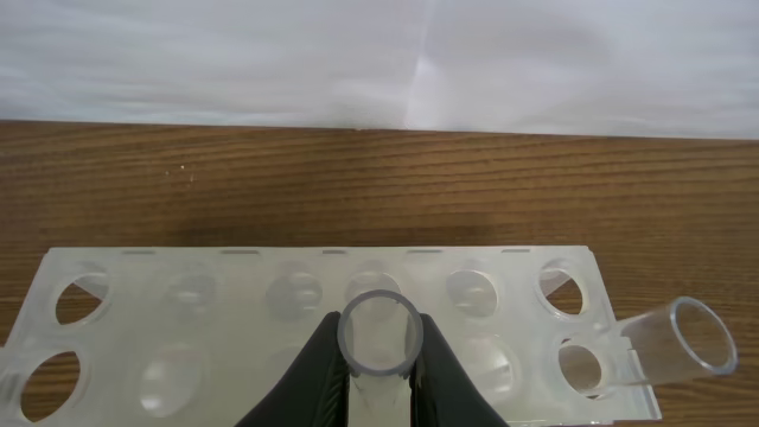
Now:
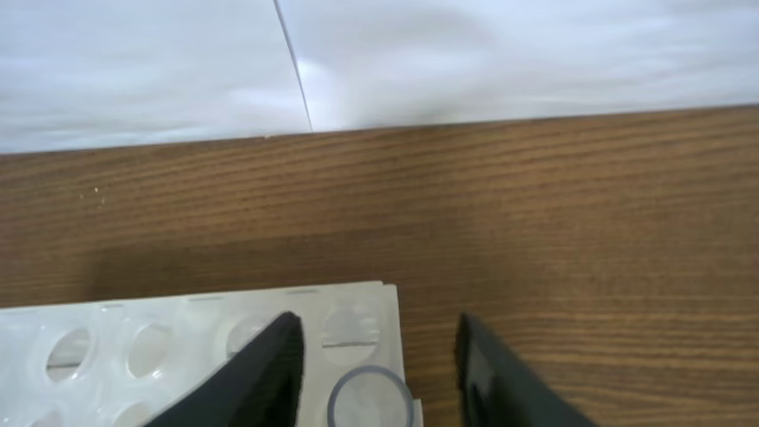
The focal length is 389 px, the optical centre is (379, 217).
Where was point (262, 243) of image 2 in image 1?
[368, 233]
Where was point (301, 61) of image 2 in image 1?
[421, 58]
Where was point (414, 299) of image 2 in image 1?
hidden
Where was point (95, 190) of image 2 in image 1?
[181, 167]
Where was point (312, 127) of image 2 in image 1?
[404, 124]
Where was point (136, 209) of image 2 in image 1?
[229, 190]
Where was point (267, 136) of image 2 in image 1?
[359, 129]
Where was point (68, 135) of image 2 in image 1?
[151, 109]
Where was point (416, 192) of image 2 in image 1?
[509, 195]
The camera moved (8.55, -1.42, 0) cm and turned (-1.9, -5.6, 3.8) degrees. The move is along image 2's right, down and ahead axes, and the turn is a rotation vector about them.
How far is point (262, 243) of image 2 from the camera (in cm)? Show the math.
In image 1: (368, 233)
Lens distortion: small
Corrected for the turn = (368, 233) rotated by (1.9, 5.6, -3.8) degrees = (407, 220)
Disparity in x = 407 - 262 = 145 px
Pixels from centre = 407 - 379 = 28 px
Depth = (focal length * move right - pixels from centre * move ahead) / disparity = (389 * 8.55 - 28 * 0) / 145 = (3325.95 - 0) / 145 = 3325.95 / 145 = 22.9 cm
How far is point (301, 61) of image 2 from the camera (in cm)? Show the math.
In image 1: (421, 58)
Lens distortion: small
Corrected for the turn = (421, 58) rotated by (1.9, 5.6, -3.8) degrees = (449, 37)
Disparity in x = 449 - 301 = 148 px
Pixels from centre = 449 - 379 = 70 px
Depth = (focal length * move right - pixels from centre * move ahead) / disparity = (389 * 8.55 - 70 * 0) / 148 = (3325.95 - 0) / 148 = 3325.95 / 148 = 22.5 cm
